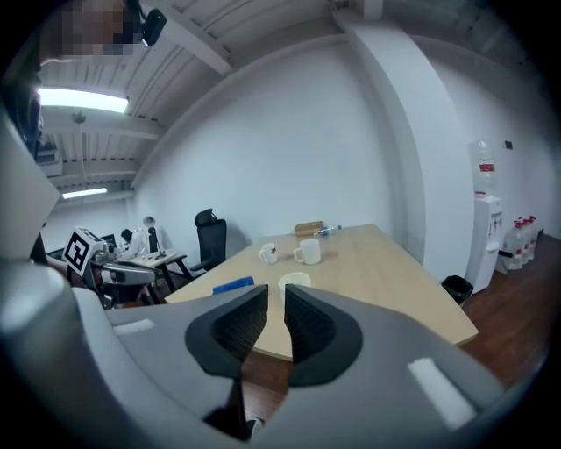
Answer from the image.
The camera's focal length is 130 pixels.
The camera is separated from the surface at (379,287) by 30.9 centimeters.
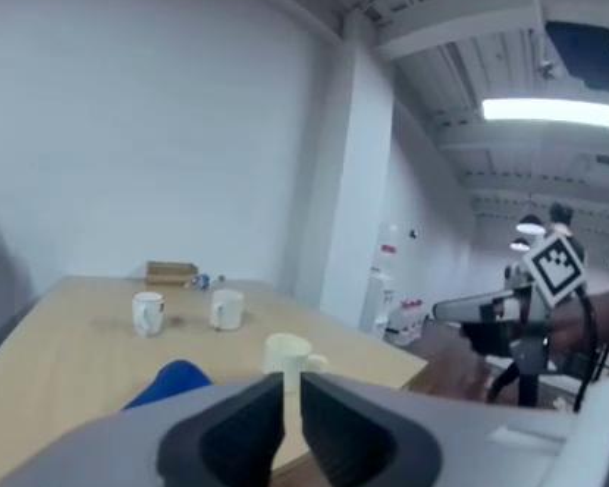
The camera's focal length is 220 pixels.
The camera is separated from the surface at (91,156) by 64.0 centimeters.
